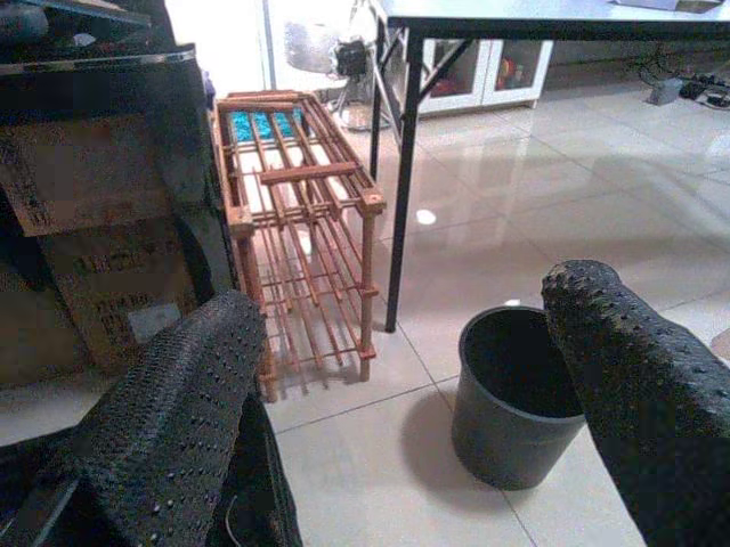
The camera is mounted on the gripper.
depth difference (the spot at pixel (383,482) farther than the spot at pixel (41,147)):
21.7 centimetres
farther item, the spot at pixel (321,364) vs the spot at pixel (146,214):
the spot at pixel (321,364)
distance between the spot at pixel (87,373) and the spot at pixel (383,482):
65.4 centimetres
